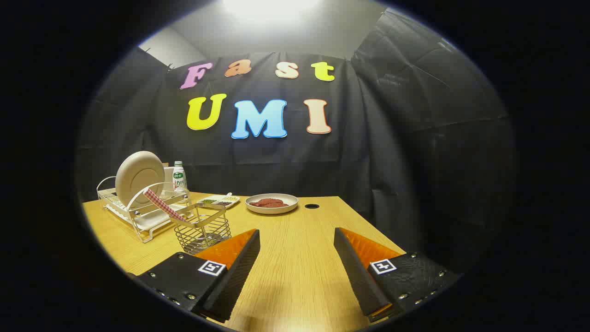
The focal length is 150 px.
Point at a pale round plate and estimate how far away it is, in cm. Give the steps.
Position in the image: (289, 199)
Edge pixels: (246, 205), (298, 202)
Span in pixels = sqrt((298 - 246)**2 + (205 - 202)**2) = 52 px
True span ~ 19.3 cm
Depth = focal length * true span / span in pixels = 150 * 19.3 / 52 = 55.7 cm
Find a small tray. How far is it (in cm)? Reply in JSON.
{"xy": [218, 199], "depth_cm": 55.2}
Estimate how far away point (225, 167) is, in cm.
83.0
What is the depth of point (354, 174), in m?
0.873
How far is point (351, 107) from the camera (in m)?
0.896
